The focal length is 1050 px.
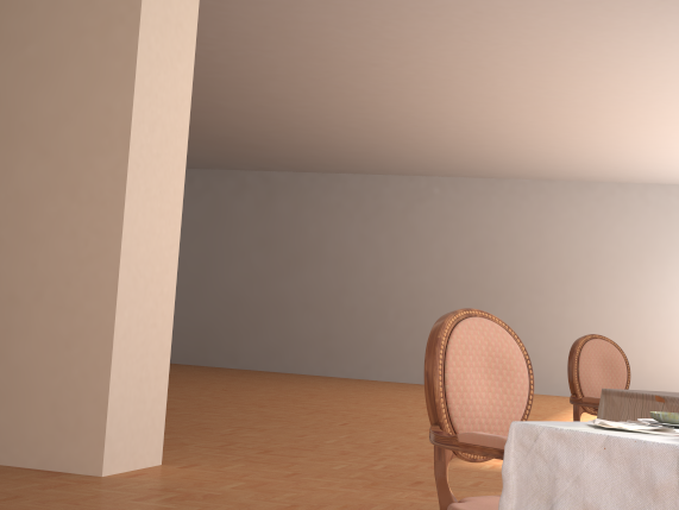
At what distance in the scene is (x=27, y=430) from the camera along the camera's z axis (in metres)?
5.72

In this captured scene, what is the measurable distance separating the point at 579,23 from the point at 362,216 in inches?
425

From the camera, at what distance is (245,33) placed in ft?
38.0

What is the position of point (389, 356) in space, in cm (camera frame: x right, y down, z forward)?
(96, 195, 2024)

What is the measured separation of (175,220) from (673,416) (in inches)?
169

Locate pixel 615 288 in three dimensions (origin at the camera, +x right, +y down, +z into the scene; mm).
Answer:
(5049, 607, 19035)

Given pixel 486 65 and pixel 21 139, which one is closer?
pixel 21 139

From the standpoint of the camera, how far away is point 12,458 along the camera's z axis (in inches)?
226

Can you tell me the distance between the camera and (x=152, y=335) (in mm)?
6017

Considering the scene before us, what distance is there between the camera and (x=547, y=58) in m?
11.5

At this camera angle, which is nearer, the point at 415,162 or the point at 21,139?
the point at 21,139

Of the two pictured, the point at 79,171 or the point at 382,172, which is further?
the point at 382,172

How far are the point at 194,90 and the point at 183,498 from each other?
10252mm

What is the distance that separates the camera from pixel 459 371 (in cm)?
273

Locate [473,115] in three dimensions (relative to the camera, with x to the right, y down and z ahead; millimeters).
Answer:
(1871, -1931, 14662)

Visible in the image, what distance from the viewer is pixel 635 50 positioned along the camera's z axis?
10892mm

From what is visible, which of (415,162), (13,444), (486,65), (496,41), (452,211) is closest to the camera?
(13,444)

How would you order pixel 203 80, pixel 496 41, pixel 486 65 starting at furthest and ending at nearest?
pixel 203 80
pixel 486 65
pixel 496 41

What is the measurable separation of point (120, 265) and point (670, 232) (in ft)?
49.2

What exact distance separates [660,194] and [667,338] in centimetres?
262

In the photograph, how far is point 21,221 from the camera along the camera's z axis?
19.2 ft

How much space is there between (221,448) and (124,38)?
2.88 meters

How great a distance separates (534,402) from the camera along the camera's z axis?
639 inches
